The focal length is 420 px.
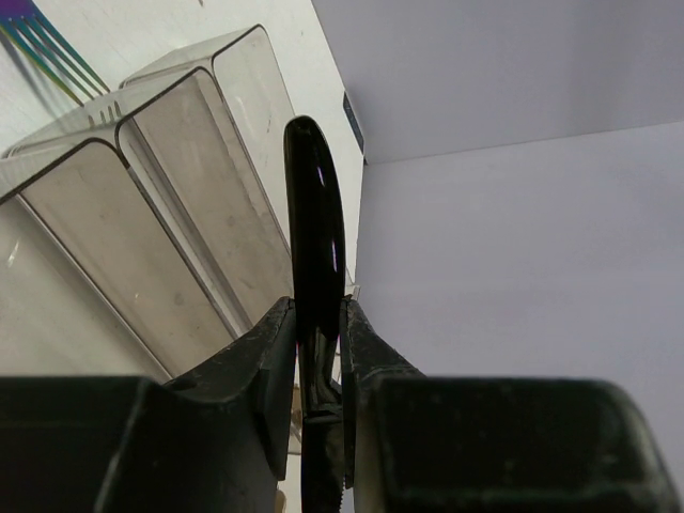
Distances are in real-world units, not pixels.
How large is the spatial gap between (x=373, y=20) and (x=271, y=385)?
1.804 feet

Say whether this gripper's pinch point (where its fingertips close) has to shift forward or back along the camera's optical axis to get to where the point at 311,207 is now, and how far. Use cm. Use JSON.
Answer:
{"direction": "back", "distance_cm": 2.4}

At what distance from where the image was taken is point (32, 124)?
0.176m

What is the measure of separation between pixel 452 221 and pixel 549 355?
9.37 inches

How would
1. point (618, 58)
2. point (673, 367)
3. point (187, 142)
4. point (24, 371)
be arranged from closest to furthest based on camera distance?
point (24, 371) → point (187, 142) → point (673, 367) → point (618, 58)

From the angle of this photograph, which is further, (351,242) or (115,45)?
(351,242)

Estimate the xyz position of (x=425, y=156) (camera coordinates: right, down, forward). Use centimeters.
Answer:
(15.9, -18.0, 72.6)

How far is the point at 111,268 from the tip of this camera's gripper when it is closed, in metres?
0.120

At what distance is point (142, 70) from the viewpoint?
0.233 meters

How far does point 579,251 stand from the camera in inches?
22.55

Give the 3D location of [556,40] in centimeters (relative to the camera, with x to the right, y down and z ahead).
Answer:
(27.9, -27.6, 52.0)

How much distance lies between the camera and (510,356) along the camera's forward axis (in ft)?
1.774

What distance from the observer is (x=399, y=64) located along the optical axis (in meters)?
0.575

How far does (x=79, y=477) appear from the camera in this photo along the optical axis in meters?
0.030

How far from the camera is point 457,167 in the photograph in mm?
696

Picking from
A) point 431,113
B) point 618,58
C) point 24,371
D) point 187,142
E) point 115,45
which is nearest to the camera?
point 24,371

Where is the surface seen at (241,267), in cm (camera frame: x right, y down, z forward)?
(-6.3, 0.5, 28.6)

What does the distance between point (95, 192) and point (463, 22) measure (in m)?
0.492

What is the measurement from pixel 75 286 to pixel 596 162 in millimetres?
689

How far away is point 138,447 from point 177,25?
300 millimetres

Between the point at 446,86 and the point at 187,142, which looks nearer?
the point at 187,142

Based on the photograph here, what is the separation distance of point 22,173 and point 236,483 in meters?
0.113

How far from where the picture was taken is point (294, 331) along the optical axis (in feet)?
0.390

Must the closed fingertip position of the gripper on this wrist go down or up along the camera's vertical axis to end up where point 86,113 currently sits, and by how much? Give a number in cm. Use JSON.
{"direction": "up", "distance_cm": 8.0}

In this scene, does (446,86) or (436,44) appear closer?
(436,44)

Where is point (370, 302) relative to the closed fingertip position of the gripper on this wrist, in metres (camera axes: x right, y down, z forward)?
(0.060, 0.047, 0.486)

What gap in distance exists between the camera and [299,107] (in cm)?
44.9
